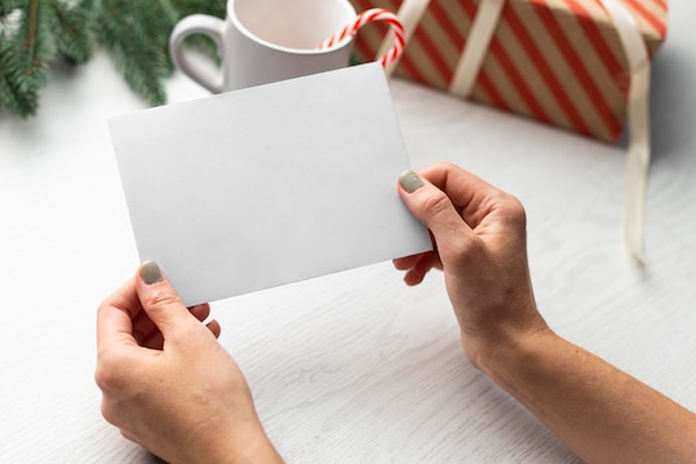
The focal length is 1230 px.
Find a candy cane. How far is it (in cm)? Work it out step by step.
Position in the image: (363, 23)
Endpoints: (323, 41), (402, 34)
Size in pixels = √((402 − 323)² + (41 − 34)²) = 79 px
Real size ≈ 5.0 cm
Distance = focal length × real size / size in pixels = 1230 × 5.0 / 79 = 77.8 cm
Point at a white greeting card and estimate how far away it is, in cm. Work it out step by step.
Position in the image: (267, 184)
Endpoints: (128, 203), (406, 166)
Size in pixels = √((406 − 128)² + (203 − 166)²) = 280 px
Real size ≈ 16.2 cm
Distance = focal length × real size / size in pixels = 1230 × 16.2 / 280 = 71.2 cm
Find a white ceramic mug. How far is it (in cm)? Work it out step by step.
Position in the image: (268, 33)
Endpoints: (172, 59), (353, 11)
Size in pixels = √((353 − 172)² + (59 − 11)²) = 187 px
Real size ≈ 12.2 cm
Distance = focal length × real size / size in pixels = 1230 × 12.2 / 187 = 80.2 cm
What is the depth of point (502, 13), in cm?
85.4
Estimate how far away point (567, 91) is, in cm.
87.9
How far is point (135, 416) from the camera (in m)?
0.673
